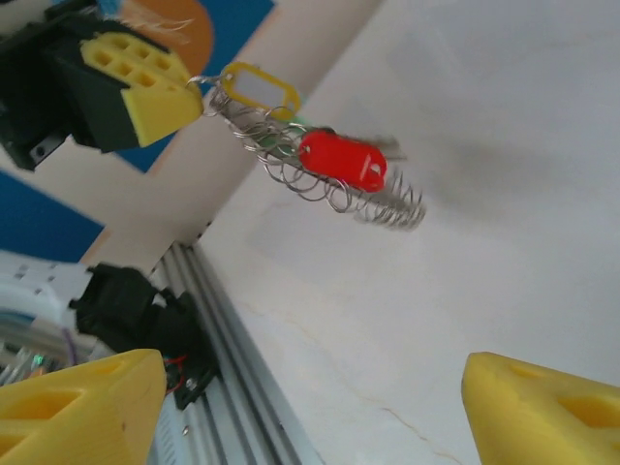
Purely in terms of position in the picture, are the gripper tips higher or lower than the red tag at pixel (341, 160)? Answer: Lower
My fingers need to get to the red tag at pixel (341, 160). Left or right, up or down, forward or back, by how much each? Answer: Right: 1.5 centimeters / up: 1.5 centimeters / forward: 13.0 centimeters
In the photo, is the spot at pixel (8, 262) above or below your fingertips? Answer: Above
